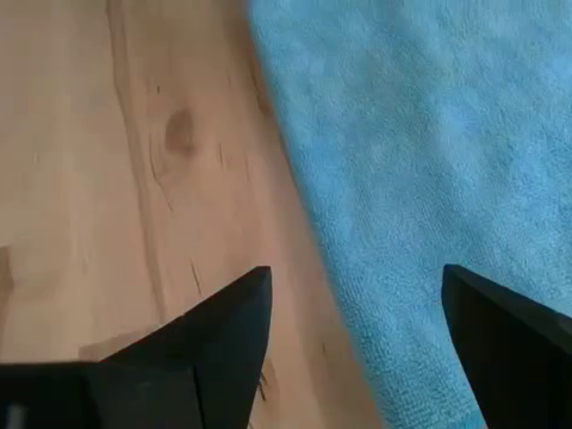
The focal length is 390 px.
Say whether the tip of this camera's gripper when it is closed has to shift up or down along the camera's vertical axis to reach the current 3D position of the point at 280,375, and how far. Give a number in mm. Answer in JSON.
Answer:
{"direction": "down", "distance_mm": 53}

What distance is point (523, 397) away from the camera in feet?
0.217

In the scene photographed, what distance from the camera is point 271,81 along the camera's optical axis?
22.6 cm

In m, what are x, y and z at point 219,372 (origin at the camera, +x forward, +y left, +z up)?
(0.068, 0.011, -0.027)

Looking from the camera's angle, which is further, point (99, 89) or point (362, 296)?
point (99, 89)

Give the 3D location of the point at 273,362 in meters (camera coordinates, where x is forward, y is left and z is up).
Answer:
(0.176, 0.005, -0.067)

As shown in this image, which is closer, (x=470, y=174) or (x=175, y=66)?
(x=470, y=174)

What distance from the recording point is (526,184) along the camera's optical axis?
18.6cm

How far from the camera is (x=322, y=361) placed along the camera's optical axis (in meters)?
0.173

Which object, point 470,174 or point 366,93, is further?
point 366,93

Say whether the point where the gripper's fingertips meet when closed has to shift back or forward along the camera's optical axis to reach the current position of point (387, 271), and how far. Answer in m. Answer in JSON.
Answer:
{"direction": "forward", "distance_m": 0.075}

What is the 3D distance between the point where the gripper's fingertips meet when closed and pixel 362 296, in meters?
0.076

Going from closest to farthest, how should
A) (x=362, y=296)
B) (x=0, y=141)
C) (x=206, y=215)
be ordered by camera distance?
(x=362, y=296), (x=206, y=215), (x=0, y=141)

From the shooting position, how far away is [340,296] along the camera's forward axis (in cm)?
18.1

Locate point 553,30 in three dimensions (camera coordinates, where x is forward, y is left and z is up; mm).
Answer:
(214, -159, 110)

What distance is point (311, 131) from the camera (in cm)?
21.2

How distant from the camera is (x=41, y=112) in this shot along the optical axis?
9.39 inches

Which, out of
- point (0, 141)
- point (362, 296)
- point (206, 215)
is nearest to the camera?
point (362, 296)

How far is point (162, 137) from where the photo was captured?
0.731ft

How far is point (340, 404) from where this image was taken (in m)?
0.166

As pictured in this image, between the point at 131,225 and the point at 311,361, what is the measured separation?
11.4cm

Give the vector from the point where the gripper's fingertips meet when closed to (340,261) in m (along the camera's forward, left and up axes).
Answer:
(0.079, -0.005, -0.004)

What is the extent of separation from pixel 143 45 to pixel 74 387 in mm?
251

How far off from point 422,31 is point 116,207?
0.201 m

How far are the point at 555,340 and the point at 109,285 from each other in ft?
0.625

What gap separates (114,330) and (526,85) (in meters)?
0.250
